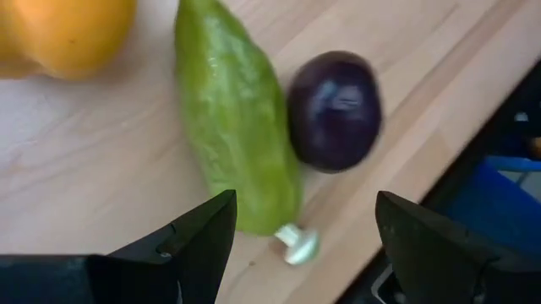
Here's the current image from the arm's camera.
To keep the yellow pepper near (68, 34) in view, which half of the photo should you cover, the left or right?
Right

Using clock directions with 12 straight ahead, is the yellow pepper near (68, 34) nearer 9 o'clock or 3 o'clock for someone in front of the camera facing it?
3 o'clock

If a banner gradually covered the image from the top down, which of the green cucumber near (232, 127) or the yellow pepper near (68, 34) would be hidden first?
The yellow pepper

